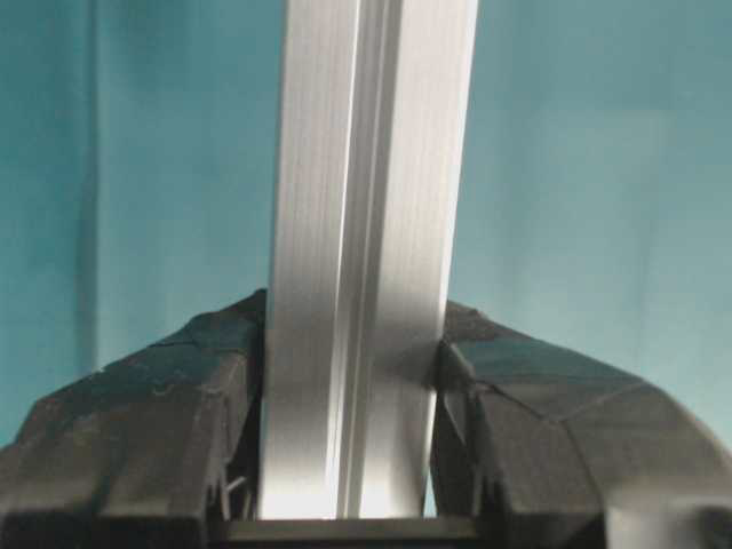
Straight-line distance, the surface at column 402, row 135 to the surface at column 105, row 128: 34.3cm.
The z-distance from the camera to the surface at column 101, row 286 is 43.6cm.
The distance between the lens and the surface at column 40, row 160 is 42.0cm.
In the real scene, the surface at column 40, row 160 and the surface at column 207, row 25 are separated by 12.4cm, point to point.
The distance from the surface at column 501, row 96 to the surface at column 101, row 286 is 26.2cm.
